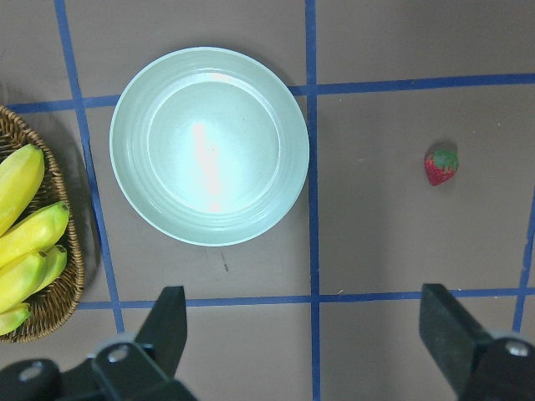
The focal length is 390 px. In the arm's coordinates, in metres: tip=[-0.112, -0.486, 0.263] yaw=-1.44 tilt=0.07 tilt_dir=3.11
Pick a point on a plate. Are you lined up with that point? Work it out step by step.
Plate: pixel (209, 137)
Spot straight below the gripper: (293, 172)
Error right in the image: about -0.084 m
Error up in the image: about 0.035 m
Image right, in the arm's axes = (cos(yaw), sin(yaw)) = (cos(-1.44), sin(-1.44)) = (0.130, -0.991)
Image up, in the arm's axes = (-sin(yaw), cos(yaw)) = (0.991, 0.130)
Move = error right * image right + error up * image up = -0.084 * (0.130, -0.991) + 0.035 * (0.991, 0.130) = (0.024, 0.088) m
New position = tip + move = (-0.112, -0.486) + (0.024, 0.088) = (-0.088, -0.398) m
Distance to move = sqrt(0.024^2 + 0.088^2) = 0.091 m
Lined up (within 0.02 m)? 0.091 >= 0.02, so no
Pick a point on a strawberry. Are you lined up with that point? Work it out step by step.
Strawberry: pixel (440, 163)
Spot straight below the gripper: (293, 172)
Error right in the image: about 0.143 m
Error up in the image: about 0.008 m
Image right, in the arm's axes = (cos(yaw), sin(yaw)) = (cos(-1.44), sin(-1.44)) = (0.130, -0.991)
Image up, in the arm's axes = (-sin(yaw), cos(yaw)) = (0.991, 0.130)
Move = error right * image right + error up * image up = 0.143 * (0.130, -0.991) + 0.008 * (0.991, 0.130) = (0.027, -0.141) m
New position = tip + move = (-0.112, -0.486) + (0.027, -0.141) = (-0.085, -0.627) m
Distance to move = sqrt(0.027^2 + (-0.141)^2) = 0.144 m
Lined up (within 0.02 m)? 0.144 >= 0.02, so no
